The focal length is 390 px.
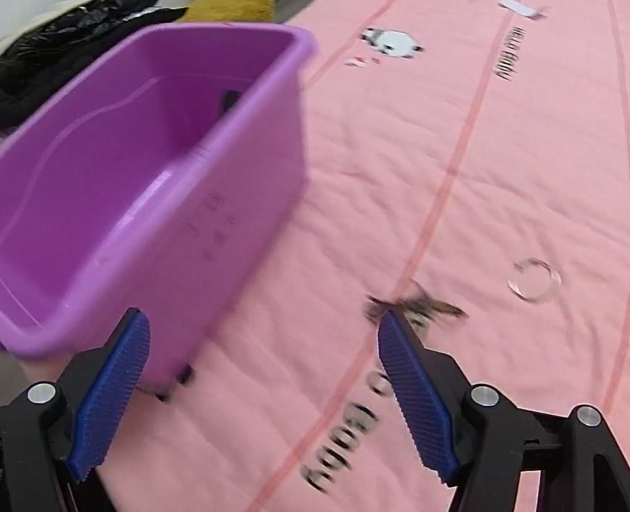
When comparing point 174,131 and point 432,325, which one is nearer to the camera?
point 432,325

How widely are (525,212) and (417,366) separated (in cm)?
37.2

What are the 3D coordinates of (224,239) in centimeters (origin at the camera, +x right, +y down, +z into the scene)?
(-7.3, -1.3, 31.0)

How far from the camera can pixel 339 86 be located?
1.753ft

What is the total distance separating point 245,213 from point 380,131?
24.0 centimetres

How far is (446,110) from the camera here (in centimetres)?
48.1

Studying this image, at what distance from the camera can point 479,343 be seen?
32.4cm

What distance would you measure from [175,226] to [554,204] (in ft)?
1.284

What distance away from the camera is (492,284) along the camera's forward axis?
35.0 cm

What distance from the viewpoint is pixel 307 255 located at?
15.82 inches

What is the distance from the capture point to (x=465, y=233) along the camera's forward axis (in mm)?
384

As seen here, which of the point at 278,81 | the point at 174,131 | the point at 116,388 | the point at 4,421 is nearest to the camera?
the point at 4,421

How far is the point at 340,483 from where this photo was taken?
0.278 meters

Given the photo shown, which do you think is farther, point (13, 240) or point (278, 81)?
point (13, 240)

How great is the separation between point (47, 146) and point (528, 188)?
537 mm

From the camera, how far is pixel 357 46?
59.2 centimetres

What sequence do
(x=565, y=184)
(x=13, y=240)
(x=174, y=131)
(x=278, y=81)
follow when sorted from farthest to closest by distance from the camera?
(x=174, y=131) > (x=565, y=184) > (x=13, y=240) > (x=278, y=81)

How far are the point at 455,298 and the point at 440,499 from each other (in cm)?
18.3

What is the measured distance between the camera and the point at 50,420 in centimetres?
6.1

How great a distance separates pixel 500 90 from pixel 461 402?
0.553 m

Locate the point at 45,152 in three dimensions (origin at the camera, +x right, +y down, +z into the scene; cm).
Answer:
(-28.5, -10.7, 33.1)

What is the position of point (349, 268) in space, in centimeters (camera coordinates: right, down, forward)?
(3.4, 1.2, 38.6)

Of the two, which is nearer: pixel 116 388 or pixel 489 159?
pixel 116 388
